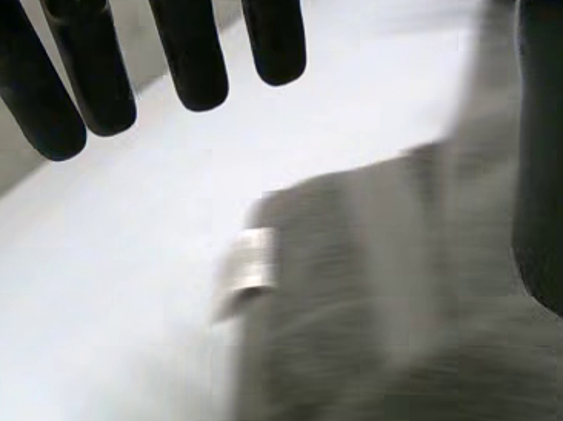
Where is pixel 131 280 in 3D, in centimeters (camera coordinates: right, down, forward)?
(-10.4, 4.8, 41.3)

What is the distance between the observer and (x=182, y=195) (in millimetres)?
484

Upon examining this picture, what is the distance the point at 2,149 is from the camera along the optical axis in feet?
2.238

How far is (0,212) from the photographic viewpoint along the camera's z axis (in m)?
0.644

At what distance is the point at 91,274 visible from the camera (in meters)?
0.445

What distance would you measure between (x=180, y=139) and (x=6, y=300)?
21.7cm

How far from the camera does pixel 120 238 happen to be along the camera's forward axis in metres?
0.469

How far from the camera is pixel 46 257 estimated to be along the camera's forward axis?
0.504 metres

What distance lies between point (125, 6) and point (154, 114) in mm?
177

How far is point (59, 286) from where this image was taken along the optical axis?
452 millimetres

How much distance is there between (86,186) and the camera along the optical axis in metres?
0.593

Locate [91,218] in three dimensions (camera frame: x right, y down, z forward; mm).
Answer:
(-167, 8, 526)

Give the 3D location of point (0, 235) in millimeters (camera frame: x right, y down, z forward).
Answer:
(-280, 25, 590)

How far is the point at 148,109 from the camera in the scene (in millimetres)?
702
